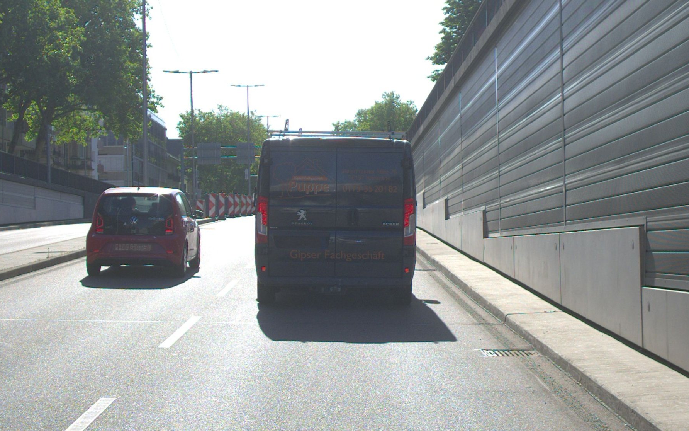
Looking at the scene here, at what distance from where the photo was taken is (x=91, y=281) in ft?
68.3

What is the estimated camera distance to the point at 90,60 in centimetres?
7446

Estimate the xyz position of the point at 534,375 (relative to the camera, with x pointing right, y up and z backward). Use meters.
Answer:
(1.58, -1.32, -11.01)

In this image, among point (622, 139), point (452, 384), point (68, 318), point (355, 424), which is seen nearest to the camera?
point (355, 424)

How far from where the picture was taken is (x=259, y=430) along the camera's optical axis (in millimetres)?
8483

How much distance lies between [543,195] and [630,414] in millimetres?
8718

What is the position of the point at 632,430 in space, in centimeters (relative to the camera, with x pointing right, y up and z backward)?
(188, -139, -864)

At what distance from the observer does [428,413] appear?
9242mm

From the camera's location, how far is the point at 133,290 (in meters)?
19.2

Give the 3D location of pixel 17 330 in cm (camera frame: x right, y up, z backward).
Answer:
(-343, -120, -1394)

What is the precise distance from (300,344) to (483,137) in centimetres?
1230

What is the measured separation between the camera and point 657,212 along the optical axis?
35.7ft

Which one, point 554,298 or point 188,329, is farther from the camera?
point 554,298

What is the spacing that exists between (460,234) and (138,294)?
12176mm

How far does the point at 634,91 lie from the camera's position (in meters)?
11.7

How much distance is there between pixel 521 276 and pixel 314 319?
474 cm

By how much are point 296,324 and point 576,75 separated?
4198 mm

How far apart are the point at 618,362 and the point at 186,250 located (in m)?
11.2

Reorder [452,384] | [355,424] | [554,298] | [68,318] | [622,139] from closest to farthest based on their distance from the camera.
[355,424]
[452,384]
[622,139]
[68,318]
[554,298]

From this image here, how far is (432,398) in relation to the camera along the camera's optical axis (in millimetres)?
9823

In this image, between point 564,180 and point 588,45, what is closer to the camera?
point 588,45

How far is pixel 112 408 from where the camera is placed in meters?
9.24

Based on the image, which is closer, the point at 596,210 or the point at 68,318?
the point at 596,210
